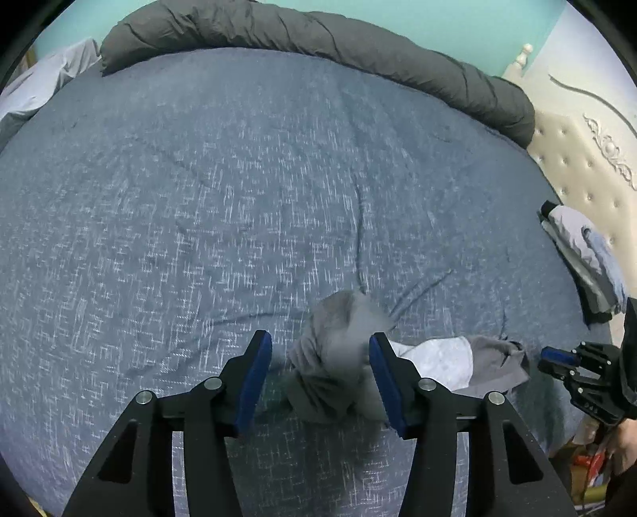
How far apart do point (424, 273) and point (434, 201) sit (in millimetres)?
137

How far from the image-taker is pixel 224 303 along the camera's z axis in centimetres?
20.2

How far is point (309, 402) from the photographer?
163 mm

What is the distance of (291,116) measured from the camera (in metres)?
0.348

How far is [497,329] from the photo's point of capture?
0.271 metres

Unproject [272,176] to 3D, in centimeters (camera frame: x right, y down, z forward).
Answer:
(-5.5, -11.1, 27.3)

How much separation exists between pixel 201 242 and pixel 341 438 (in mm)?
217

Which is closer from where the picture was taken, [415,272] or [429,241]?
[415,272]

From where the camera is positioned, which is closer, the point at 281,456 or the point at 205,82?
the point at 281,456

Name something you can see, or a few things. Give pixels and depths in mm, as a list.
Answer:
- grey garment (339, 358): 154 mm
- blue bedspread (198, 198): 234 mm

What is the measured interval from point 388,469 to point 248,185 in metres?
0.325

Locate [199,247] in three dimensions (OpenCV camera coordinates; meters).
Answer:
(-0.114, -0.022, 0.214)

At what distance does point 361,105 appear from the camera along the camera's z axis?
1.465ft

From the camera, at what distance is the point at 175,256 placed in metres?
0.203

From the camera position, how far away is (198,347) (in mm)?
178

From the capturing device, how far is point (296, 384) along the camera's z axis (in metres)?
0.168

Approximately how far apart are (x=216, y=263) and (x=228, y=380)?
0.519 ft

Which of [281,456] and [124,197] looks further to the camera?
[124,197]
